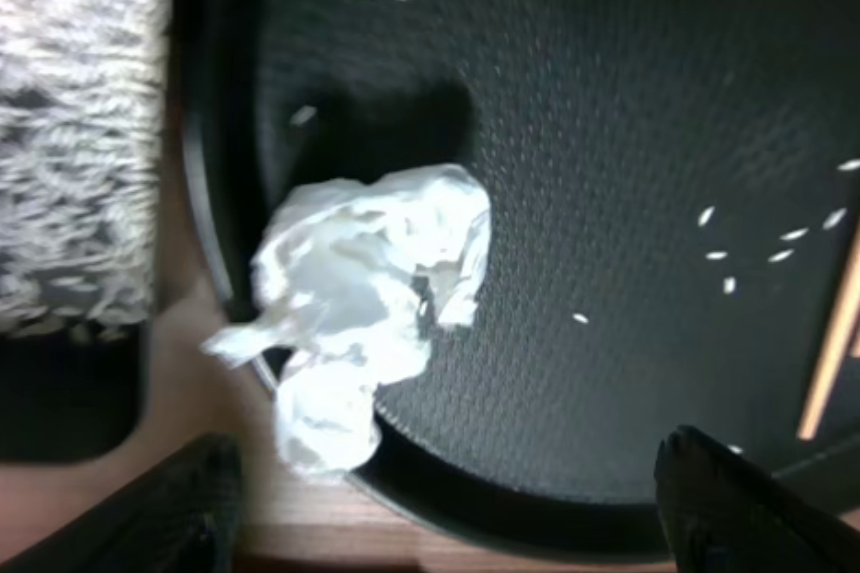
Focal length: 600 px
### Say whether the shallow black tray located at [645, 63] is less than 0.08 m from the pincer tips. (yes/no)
No

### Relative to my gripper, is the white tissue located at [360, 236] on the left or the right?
Left

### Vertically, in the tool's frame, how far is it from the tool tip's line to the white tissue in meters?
Up by 0.009 m

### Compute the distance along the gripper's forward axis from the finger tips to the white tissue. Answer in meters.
0.065 m

